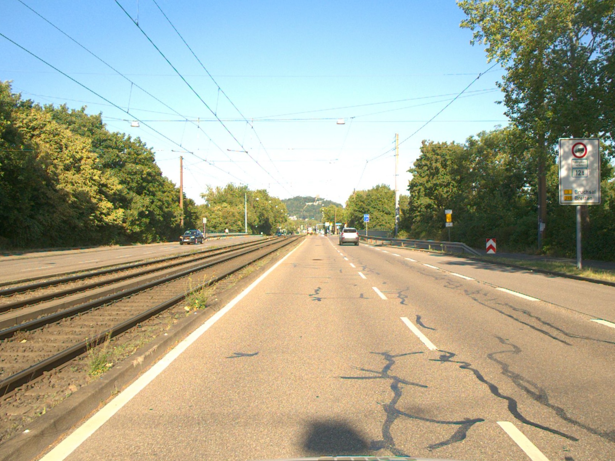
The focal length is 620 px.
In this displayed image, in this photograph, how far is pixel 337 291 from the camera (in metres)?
15.4

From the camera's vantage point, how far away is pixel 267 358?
294 inches

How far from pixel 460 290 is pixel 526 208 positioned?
32.5m

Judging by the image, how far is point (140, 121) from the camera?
1649 inches

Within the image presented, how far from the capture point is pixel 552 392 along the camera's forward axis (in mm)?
5798

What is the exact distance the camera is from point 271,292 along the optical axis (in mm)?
15122

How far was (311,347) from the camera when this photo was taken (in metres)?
8.12

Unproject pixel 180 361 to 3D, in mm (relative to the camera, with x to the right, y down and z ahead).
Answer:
(-1483, 1461, 7361)

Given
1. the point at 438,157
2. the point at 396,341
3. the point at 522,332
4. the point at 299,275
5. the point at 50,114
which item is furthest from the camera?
the point at 438,157

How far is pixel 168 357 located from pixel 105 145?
6557 centimetres

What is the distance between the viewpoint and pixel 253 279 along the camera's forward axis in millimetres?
18193

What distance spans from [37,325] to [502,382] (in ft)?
23.6

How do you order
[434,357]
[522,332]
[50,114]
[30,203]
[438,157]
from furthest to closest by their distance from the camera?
[438,157], [50,114], [30,203], [522,332], [434,357]

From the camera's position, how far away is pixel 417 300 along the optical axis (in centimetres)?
1348

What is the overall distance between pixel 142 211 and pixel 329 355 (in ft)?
221

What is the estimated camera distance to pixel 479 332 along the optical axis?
9.50m

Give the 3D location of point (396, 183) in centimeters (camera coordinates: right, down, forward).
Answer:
(1115, -562, 7704)

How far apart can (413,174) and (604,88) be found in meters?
45.0

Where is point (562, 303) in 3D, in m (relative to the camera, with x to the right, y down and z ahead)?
(5.45, 1.49, 13.05)

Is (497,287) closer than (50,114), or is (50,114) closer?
(497,287)

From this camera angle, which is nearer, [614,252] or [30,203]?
[614,252]

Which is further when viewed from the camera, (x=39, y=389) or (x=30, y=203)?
(x=30, y=203)

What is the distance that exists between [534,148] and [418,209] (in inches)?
1512
